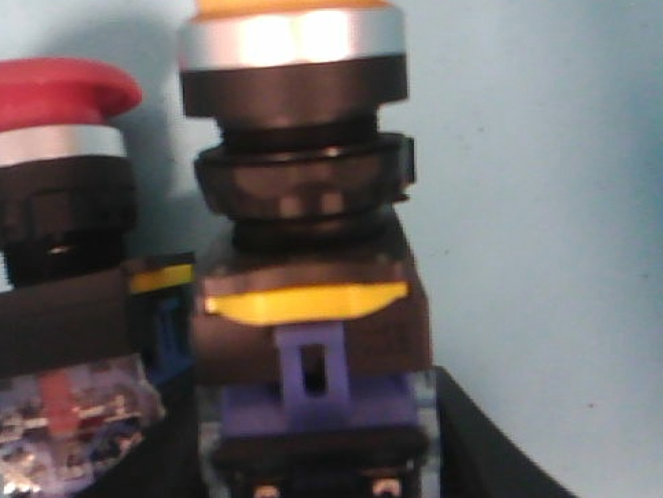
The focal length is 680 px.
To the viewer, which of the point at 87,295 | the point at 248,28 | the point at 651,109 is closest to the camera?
the point at 248,28

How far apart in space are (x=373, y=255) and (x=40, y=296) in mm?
68

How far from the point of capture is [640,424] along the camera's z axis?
146 millimetres

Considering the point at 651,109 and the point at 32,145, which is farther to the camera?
the point at 651,109

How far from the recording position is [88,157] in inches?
5.11

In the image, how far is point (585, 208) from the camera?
149 millimetres

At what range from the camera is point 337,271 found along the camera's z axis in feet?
0.281

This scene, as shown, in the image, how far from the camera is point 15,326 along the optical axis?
0.120m

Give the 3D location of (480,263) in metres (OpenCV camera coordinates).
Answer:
(0.033, 0.003, 0.150)

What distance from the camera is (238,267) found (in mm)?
87

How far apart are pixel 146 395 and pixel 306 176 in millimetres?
61

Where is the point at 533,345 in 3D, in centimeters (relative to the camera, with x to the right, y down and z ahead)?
(4.4, 2.1, 14.8)

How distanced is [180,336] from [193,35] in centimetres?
7.6

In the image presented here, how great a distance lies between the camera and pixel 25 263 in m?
0.128

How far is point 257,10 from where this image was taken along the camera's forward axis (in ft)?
0.266

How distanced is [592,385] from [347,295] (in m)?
0.085

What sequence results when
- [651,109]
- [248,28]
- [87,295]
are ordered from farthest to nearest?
[651,109], [87,295], [248,28]

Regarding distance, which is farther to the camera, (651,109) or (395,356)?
(651,109)

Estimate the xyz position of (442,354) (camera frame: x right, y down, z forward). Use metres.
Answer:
(0.024, 0.023, 0.150)

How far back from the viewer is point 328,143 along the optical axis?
3.38 inches

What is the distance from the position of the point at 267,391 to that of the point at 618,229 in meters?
0.093

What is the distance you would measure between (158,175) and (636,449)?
0.120 m
